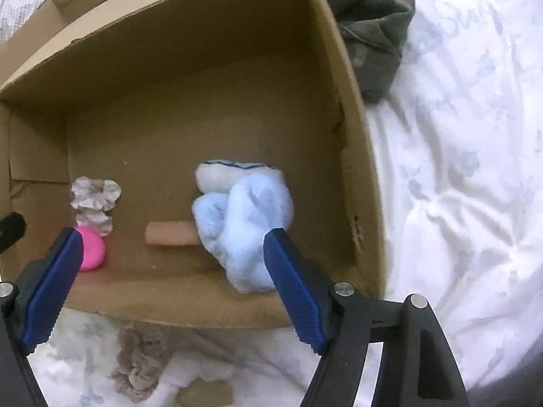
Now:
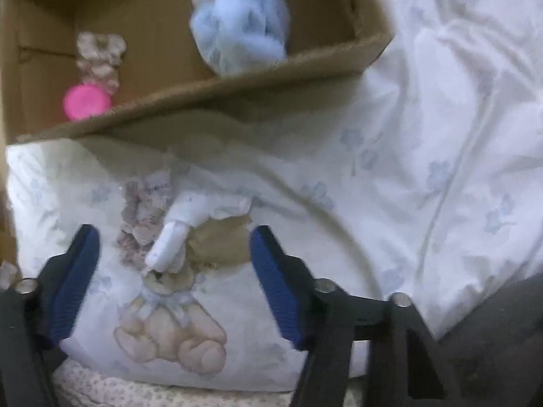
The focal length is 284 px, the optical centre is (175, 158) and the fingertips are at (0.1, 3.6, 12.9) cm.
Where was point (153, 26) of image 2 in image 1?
[152, 179]
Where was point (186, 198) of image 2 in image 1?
[178, 364]
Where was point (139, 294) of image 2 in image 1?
out of view
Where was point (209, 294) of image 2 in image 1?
out of view
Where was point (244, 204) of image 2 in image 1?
[230, 371]
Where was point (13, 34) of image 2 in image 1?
[4, 164]
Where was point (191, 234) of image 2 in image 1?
[181, 392]
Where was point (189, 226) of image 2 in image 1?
[180, 387]
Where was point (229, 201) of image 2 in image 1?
[217, 367]
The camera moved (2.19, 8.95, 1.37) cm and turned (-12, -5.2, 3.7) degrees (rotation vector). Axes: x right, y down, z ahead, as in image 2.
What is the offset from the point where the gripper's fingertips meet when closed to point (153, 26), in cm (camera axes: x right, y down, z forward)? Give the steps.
In image 1: (152, 179)
Lens distortion: too large to triangulate
Depth ~ 24.6 cm
Right of the camera ~ -2.0 cm
Down from the camera ~ -12.4 cm
From the fingertips = (right, down, depth) - fingertips = (-2.0, -12.4, 24.6) - (0.1, 3.6, 12.9) = (-2.1, -16.0, 11.7) cm
Would closing now pinch that exact spot? no
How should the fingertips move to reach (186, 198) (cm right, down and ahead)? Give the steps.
In image 1: (178, 364)
Lens distortion: too large to triangulate
Depth ~ 18.8 cm
Right of the camera = (x - centre x) * depth / focal length = (186 - 175) * 18.8 / 284 = 0.7 cm
Down from the camera = (y - centre y) * depth / focal length = (198 - 158) * 18.8 / 284 = 2.6 cm
From the fingertips = (right, down, depth) - fingertips = (0.7, 2.6, 18.8) - (0.1, 3.6, 12.9) = (0.6, -1.0, 5.9) cm
Would closing now pinch that exact spot? no
